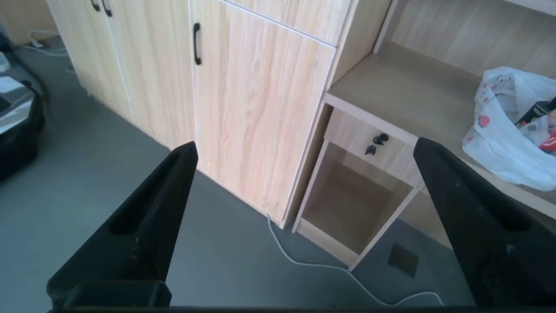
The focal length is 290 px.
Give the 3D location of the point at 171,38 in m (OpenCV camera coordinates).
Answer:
(-0.286, -0.340, 0.787)

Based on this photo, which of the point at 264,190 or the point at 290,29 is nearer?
the point at 290,29

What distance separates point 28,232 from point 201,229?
0.537 metres

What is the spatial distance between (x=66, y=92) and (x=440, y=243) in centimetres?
173.2

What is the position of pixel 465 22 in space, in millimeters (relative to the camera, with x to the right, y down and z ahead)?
(495, -366, 742)

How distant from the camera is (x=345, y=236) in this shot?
96.1 cm

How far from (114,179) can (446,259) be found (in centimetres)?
127.4

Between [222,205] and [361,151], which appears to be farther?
[222,205]

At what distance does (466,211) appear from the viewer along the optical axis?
94 mm

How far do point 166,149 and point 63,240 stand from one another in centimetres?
46.1

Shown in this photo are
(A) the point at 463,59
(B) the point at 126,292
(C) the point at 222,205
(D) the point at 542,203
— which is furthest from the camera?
(C) the point at 222,205

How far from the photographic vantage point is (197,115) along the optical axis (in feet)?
2.999

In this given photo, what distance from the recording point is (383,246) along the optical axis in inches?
41.86

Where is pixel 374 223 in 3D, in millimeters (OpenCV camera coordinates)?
(346, 214, 1000)

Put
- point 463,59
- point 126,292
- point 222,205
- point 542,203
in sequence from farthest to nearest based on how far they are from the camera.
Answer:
1. point 222,205
2. point 463,59
3. point 542,203
4. point 126,292

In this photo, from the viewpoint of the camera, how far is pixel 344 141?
2.255ft

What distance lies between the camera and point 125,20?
85.5 centimetres

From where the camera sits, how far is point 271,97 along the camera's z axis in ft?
2.346

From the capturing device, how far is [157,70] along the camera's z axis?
90.2cm

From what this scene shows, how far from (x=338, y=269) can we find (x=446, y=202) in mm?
964

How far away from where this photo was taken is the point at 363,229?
38.79 inches

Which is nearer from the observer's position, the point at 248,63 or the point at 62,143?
the point at 248,63

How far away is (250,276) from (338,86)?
0.654 m
